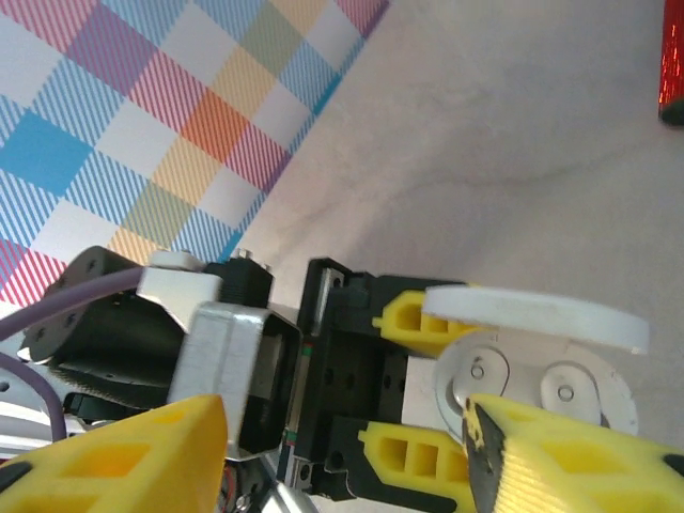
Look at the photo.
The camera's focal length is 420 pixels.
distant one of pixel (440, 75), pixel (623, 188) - pixel (440, 75)
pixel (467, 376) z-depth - 139 mm
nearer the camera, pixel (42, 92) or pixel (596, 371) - pixel (596, 371)
